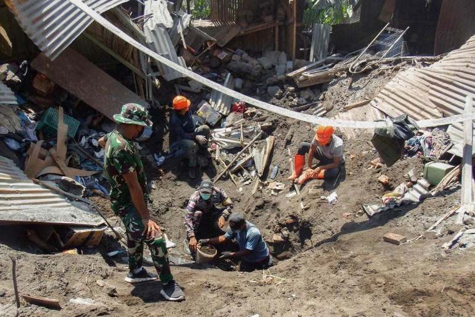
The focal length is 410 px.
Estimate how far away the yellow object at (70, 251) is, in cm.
512.7
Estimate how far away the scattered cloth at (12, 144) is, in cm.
684.0
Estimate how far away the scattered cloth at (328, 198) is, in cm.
697.5
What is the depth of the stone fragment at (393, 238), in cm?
519.1
